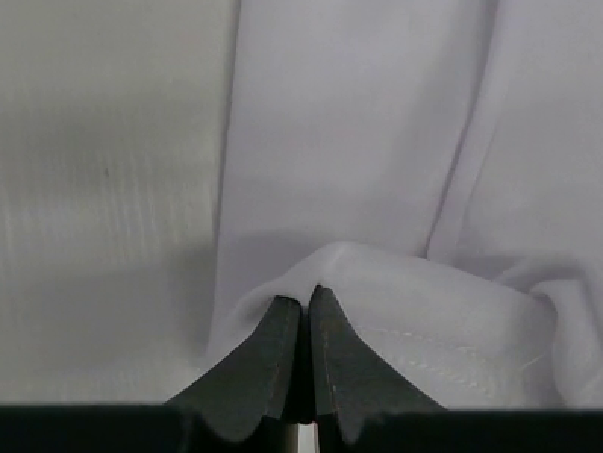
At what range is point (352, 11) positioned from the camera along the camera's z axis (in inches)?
8.08

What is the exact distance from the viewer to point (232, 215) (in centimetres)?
20.4

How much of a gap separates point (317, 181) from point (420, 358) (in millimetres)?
75

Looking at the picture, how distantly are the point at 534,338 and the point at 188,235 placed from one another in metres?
0.13

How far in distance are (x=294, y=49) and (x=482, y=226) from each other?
0.322 ft

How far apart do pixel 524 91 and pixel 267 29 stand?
0.10m

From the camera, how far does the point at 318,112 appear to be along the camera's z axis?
20.8cm

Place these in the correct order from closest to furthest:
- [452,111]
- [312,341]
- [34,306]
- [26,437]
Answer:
[26,437], [312,341], [34,306], [452,111]

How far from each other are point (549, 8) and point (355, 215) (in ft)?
0.35

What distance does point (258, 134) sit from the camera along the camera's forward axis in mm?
204

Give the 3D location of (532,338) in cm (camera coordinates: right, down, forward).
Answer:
(8.7, 4.2, 22.0)

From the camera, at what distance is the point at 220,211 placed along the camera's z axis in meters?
0.20

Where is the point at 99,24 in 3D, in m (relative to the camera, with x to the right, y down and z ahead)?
(-0.066, -0.065, 0.192)

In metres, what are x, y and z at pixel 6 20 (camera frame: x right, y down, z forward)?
(-0.093, -0.065, 0.187)

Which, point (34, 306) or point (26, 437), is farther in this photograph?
point (34, 306)

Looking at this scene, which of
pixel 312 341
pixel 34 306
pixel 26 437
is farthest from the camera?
pixel 34 306

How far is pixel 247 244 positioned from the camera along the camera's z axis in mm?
206

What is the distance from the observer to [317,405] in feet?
0.26

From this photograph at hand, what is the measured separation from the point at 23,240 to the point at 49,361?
41 mm

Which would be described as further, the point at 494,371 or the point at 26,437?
the point at 494,371

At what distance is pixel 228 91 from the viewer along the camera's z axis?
0.20 metres

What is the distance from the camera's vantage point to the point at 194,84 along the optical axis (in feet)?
0.65
